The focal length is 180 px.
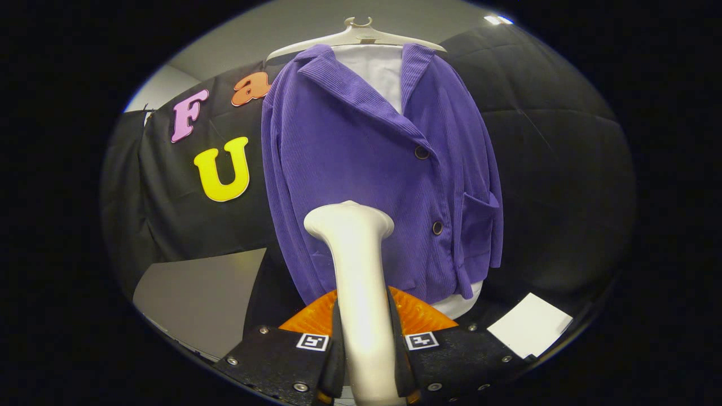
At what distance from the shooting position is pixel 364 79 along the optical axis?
0.216 metres

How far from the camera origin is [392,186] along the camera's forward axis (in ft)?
0.844

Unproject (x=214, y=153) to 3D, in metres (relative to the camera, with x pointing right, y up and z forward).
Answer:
(-0.708, 0.306, 0.606)

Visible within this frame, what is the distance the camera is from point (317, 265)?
26.2cm

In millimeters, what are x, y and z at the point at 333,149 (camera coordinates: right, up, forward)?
(-43, 96, 236)

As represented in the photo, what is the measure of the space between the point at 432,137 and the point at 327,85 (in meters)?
0.171

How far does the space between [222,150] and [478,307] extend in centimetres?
151.0

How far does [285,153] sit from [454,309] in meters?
0.483

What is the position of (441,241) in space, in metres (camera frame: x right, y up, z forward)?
(0.116, -0.053, 0.260)

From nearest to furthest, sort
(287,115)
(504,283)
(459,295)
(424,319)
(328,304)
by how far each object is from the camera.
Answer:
1. (424,319)
2. (328,304)
3. (287,115)
4. (459,295)
5. (504,283)

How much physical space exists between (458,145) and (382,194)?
0.145 meters

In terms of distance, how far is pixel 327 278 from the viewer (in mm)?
265

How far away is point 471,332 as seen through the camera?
0.057 m

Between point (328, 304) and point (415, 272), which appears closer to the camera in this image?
point (328, 304)

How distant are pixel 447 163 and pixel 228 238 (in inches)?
36.40

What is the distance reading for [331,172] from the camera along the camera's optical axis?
0.798 feet

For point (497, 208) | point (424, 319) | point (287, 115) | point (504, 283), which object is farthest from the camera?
point (504, 283)

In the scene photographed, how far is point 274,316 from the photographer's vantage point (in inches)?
9.15

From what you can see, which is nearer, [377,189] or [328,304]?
[328,304]

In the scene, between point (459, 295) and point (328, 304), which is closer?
point (328, 304)

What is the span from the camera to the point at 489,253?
1.009 feet

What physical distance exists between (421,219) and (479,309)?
0.838 meters

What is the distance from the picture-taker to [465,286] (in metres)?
0.270
